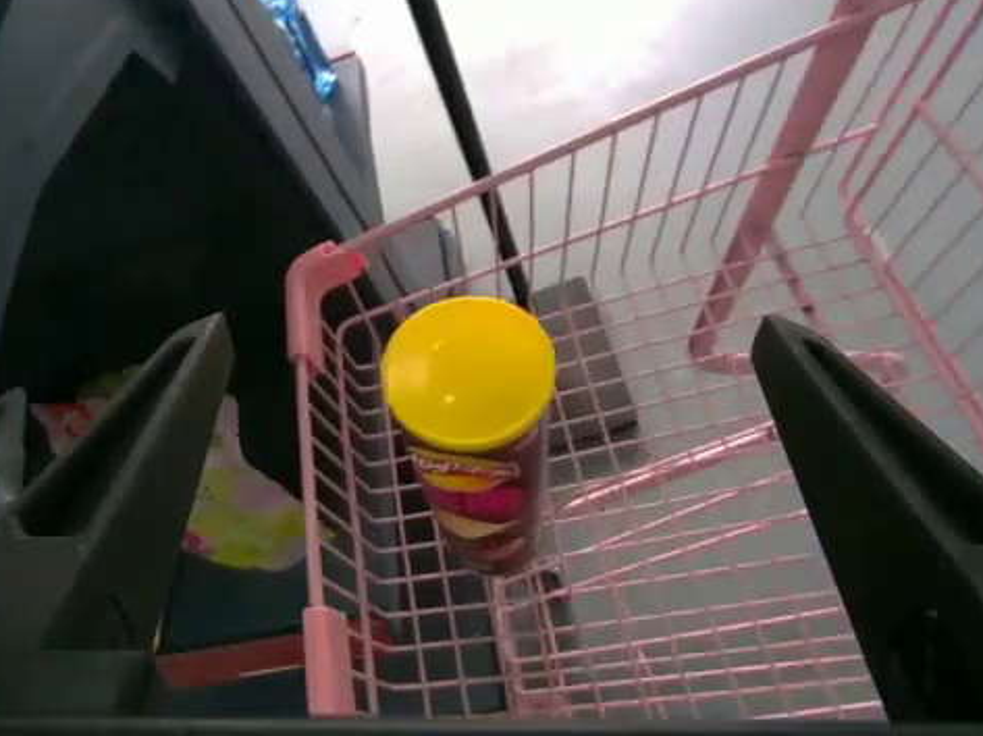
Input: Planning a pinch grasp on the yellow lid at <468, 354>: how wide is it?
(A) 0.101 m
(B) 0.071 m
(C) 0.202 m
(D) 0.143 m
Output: B
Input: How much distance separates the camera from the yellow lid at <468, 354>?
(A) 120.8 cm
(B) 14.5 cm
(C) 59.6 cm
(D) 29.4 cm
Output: D
